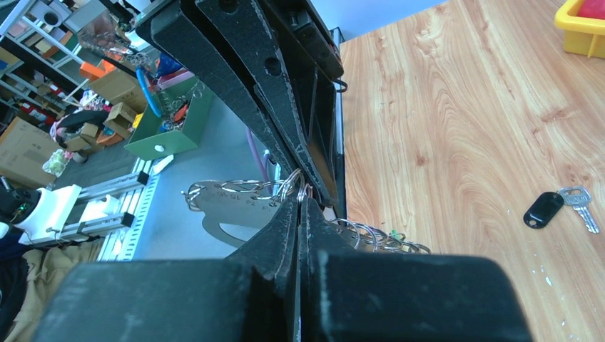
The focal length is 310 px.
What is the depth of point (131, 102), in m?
2.871
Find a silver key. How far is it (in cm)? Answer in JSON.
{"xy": [576, 196], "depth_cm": 33.0}
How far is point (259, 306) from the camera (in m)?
0.043
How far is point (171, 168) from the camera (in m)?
0.732
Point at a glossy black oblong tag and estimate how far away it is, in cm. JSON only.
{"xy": [543, 210], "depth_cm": 33.5}
